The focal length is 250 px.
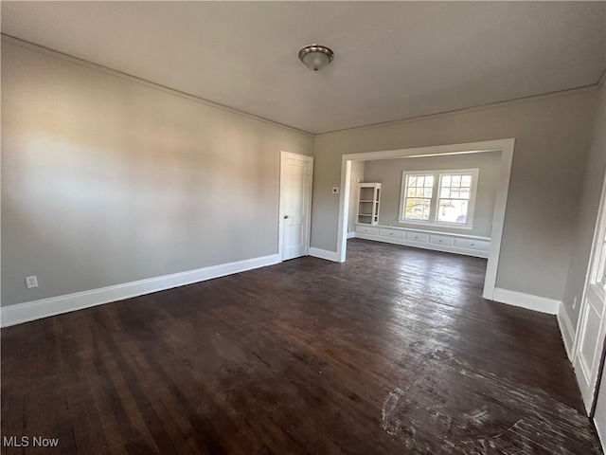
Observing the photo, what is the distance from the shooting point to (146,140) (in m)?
3.24

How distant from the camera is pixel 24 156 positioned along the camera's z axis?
8.11ft

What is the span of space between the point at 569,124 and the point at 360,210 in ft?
18.8

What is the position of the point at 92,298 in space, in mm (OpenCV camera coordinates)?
(-2527, 846, 2994)

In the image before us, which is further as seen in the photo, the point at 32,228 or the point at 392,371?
the point at 32,228

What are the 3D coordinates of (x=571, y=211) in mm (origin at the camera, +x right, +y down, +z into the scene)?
(3278, -191, 3049)

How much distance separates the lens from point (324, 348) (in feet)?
7.77

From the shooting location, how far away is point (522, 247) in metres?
3.38

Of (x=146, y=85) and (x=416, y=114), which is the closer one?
(x=146, y=85)

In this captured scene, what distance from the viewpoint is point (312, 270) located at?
4766 millimetres

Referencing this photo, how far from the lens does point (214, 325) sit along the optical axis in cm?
270

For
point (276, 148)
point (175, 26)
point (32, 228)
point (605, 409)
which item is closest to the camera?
point (605, 409)

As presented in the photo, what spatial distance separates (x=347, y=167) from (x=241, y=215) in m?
2.37

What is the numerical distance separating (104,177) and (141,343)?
197cm

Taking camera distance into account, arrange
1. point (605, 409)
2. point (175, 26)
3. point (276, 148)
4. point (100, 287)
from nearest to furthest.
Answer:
point (605, 409)
point (175, 26)
point (100, 287)
point (276, 148)

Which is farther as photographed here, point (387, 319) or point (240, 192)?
point (240, 192)

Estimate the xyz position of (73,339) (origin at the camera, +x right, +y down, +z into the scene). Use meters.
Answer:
(-2.16, 1.05, 2.34)

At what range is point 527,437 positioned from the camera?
5.04 feet

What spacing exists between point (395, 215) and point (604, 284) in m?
6.07

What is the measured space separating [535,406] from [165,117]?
15.6 feet

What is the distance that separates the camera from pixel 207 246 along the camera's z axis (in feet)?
13.3

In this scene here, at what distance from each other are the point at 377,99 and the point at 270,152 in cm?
214

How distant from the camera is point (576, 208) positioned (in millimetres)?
3023
